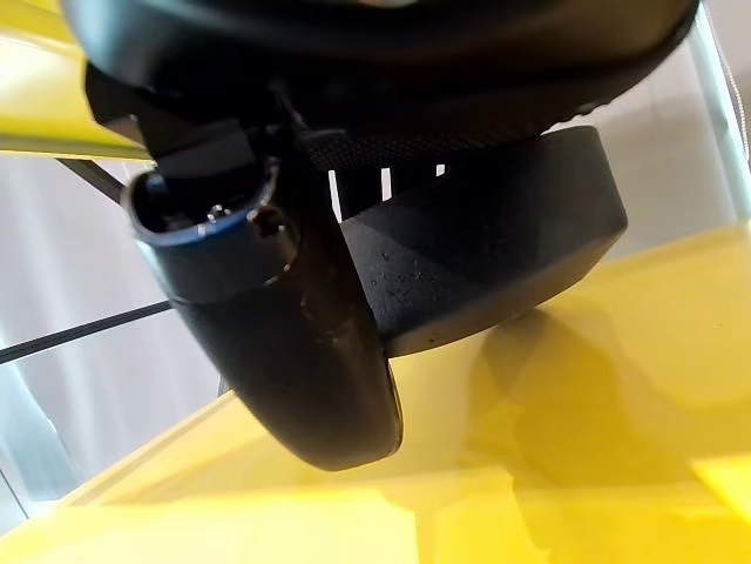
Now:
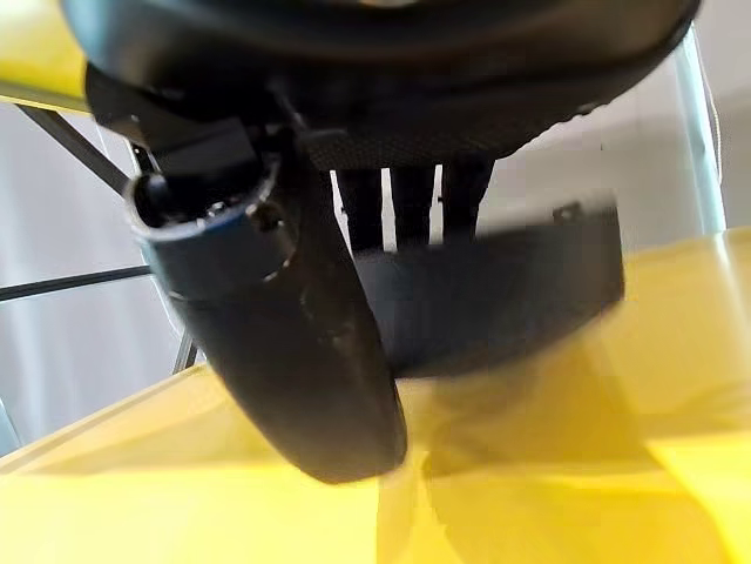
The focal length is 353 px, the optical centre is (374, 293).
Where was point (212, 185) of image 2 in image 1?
on the gripper
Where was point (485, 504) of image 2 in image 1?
[569, 546]
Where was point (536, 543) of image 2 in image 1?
out of view
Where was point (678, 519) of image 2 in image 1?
out of view
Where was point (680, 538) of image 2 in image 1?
out of view
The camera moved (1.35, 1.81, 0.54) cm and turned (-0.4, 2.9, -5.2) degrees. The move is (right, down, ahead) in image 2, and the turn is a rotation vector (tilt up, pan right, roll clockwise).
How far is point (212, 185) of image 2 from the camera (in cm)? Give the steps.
In image 1: it moves with the camera, so can't triangulate
Estimated depth ~ 5.5 cm
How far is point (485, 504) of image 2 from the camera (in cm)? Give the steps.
In image 1: (569, 546)
Lens distortion: small
Corrected for the turn = (569, 546) rotated by (0.4, -2.9, 5.2) degrees = (523, 552)
Disparity in y = 552 - 504 = 48 px
Pixels from centre = 552 - 293 = 259 px
Depth = (focal length * move down - pixels from centre * move ahead) / disparity = (353 * 1.81 - 259 * 0.54) / 48 = (638.93 - 139.86) / 48 = 499.07 / 48 = 10.4 cm
